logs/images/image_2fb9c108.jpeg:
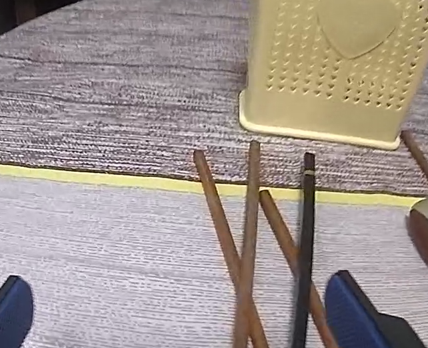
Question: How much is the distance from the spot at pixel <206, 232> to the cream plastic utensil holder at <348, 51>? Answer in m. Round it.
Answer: 0.15

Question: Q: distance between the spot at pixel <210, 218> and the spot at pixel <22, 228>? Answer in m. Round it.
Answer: 0.11

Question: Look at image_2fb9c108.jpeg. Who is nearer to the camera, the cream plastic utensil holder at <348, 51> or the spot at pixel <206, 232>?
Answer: spot at pixel <206, 232>

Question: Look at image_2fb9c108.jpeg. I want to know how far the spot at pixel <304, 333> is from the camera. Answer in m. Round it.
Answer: 0.17

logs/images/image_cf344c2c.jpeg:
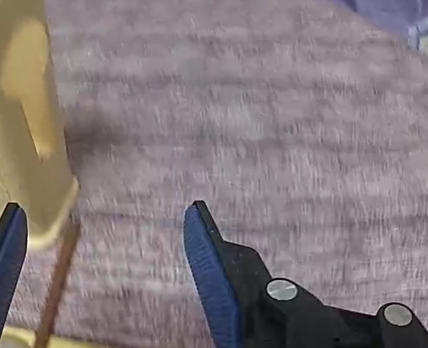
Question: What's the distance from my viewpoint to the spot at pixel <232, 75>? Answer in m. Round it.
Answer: 0.38

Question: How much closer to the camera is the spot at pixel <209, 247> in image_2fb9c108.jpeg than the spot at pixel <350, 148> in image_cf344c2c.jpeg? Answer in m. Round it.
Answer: 0.09

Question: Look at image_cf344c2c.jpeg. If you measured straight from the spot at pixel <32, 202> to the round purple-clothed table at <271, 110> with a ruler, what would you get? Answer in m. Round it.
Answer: 0.21

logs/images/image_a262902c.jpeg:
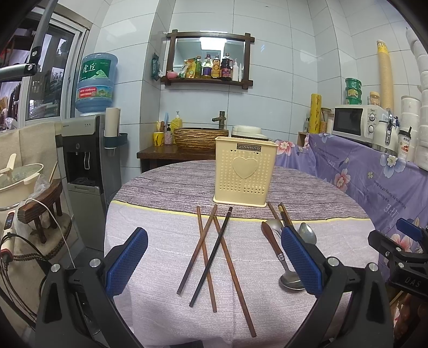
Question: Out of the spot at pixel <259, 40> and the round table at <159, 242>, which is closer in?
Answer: round table at <159, 242>

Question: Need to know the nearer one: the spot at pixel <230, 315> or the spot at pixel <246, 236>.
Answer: spot at pixel <230, 315>

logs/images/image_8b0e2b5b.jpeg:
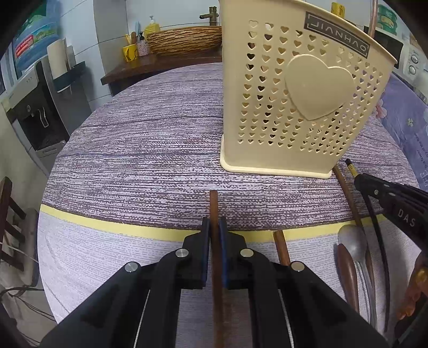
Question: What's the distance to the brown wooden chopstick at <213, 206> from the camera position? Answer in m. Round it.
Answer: 0.14

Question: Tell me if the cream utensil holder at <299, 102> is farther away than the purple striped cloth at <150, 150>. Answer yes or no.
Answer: no

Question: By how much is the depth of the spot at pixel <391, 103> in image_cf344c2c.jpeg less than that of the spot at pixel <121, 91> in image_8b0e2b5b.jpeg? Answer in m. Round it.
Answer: 0.31

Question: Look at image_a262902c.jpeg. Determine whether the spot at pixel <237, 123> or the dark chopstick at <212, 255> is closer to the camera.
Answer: dark chopstick at <212, 255>

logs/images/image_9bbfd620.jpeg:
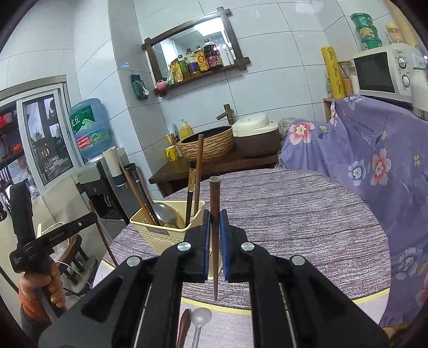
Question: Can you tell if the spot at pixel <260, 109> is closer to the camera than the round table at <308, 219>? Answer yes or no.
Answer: no

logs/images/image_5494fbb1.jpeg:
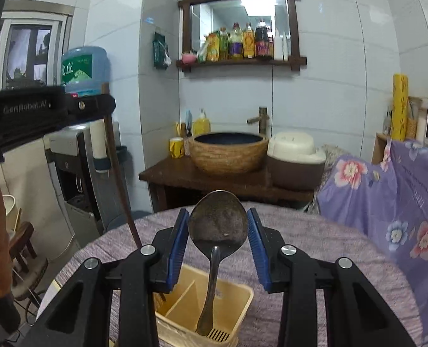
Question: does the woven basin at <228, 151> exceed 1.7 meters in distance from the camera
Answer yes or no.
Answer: no

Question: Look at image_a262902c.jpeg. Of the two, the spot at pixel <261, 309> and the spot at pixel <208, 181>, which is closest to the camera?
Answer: spot at pixel <261, 309>

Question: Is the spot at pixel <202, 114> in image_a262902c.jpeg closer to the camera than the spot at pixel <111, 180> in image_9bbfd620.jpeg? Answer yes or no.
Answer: no

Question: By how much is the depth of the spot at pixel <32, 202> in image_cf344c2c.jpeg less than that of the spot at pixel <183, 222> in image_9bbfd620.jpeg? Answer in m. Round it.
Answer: 0.10

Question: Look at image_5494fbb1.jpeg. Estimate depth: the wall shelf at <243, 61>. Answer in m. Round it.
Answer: 0.92

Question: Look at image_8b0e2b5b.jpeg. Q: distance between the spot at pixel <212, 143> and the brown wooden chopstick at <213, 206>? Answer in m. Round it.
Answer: 0.08

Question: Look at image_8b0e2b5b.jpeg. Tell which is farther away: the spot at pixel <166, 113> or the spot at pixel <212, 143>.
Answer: spot at pixel <166, 113>

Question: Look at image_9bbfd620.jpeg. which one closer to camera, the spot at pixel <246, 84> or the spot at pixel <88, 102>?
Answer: spot at pixel <88, 102>

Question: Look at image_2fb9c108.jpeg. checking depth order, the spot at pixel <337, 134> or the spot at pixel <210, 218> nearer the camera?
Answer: spot at pixel <210, 218>

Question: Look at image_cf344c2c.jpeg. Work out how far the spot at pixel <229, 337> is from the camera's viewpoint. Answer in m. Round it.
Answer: 0.08

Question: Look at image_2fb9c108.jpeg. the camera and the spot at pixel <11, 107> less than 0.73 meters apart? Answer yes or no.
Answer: yes

